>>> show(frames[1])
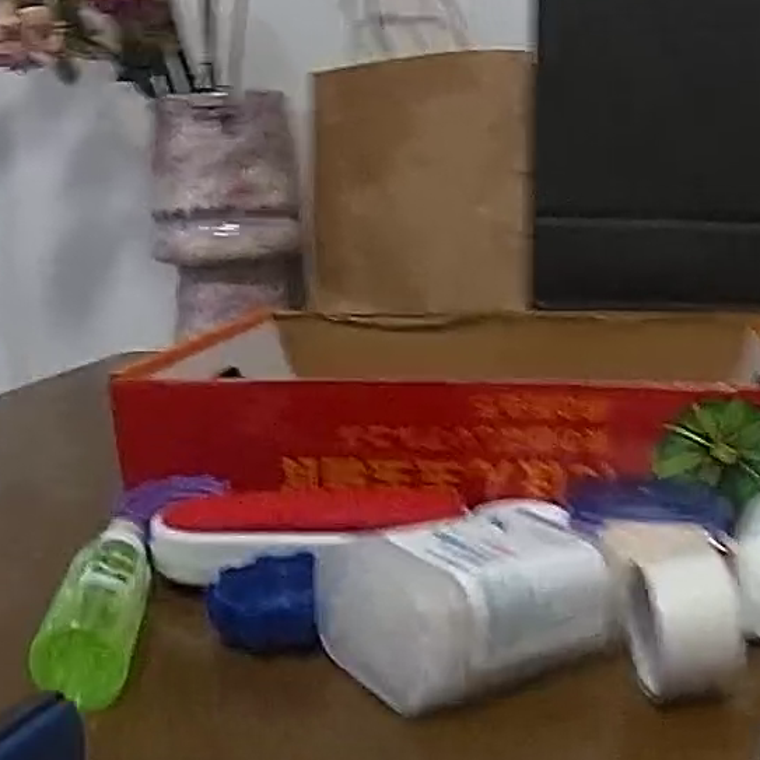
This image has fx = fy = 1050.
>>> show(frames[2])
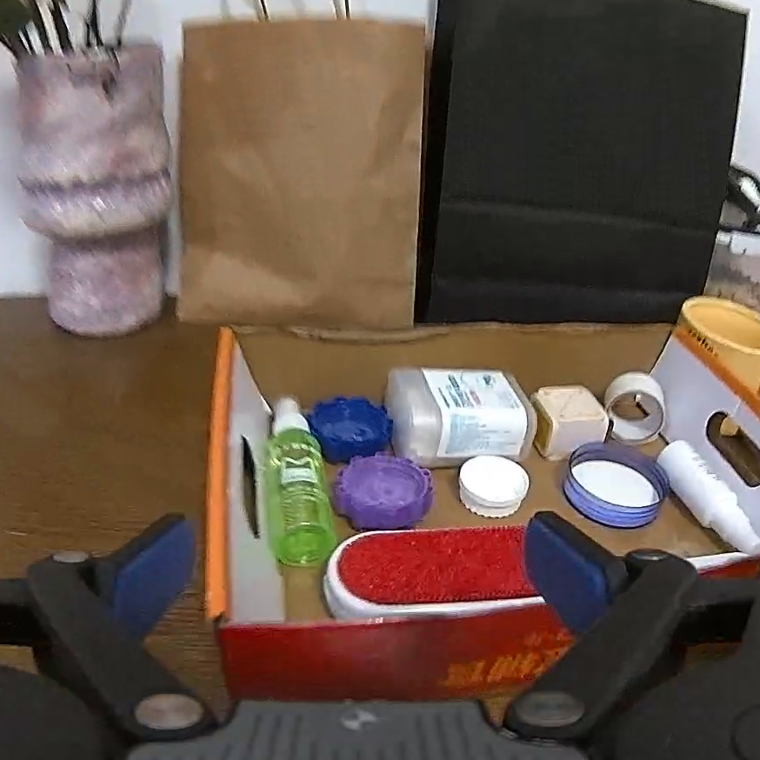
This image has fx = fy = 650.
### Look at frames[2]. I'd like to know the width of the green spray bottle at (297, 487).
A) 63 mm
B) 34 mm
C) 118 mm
B) 34 mm

